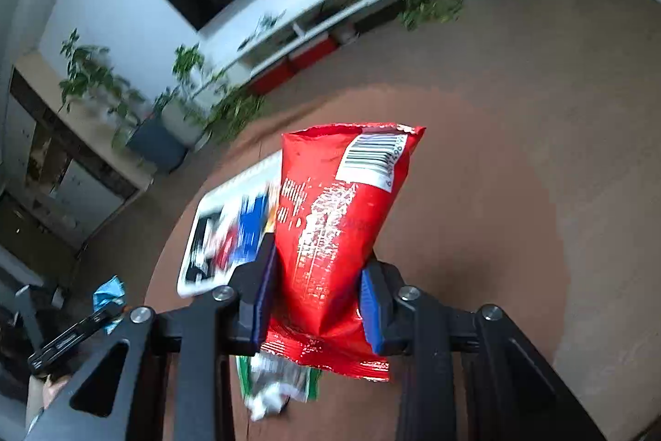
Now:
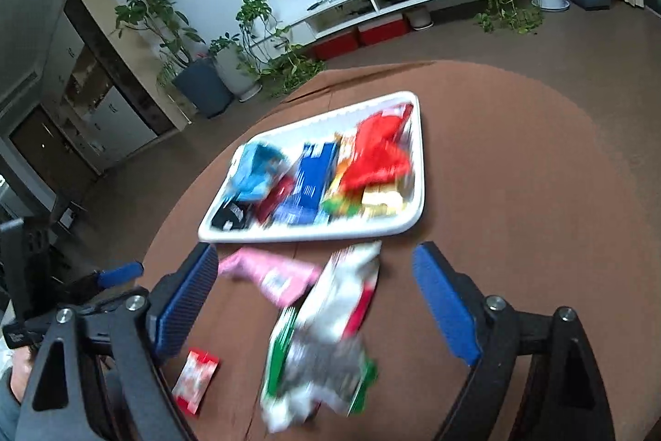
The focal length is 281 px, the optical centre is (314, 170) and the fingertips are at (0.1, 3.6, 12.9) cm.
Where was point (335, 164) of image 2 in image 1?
[267, 212]
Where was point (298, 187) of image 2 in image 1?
[241, 237]
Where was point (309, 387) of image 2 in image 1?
[276, 385]
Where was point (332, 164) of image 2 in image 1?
[263, 213]
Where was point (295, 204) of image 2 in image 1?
[242, 250]
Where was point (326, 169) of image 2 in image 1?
[259, 219]
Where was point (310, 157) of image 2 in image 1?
[246, 212]
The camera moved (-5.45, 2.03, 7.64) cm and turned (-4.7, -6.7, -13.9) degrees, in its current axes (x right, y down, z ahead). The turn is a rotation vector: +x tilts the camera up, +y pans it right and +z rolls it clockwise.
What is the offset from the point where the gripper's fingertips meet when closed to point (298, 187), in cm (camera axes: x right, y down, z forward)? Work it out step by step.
Same point in image 1: (241, 237)
Lens distortion: too large to triangulate
Depth by eye ~ 31.6 cm
Right of the camera = (x - centre x) * depth / focal length = (298 - 314) * 31.6 / 281 = -1.8 cm
Down from the camera = (y - centre y) * depth / focal length = (187 - 170) * 31.6 / 281 = 1.9 cm
Offset = (right, down, depth) - fingertips = (-1.8, 1.9, 31.6) - (0.1, 3.6, 12.9) = (-1.9, -1.7, 18.7) cm
Between the fingers? no
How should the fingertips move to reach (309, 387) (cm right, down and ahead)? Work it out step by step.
Same point in image 1: (276, 385)
Lens distortion: too large to triangulate
Depth by eye ~ 14.8 cm
Right of the camera ~ -0.3 cm
Down from the camera ~ 14.6 cm
Offset = (right, down, depth) - fingertips = (-0.3, 14.6, 14.8) - (0.1, 3.6, 12.9) = (-0.4, 11.0, 1.9) cm
Between the fingers? no
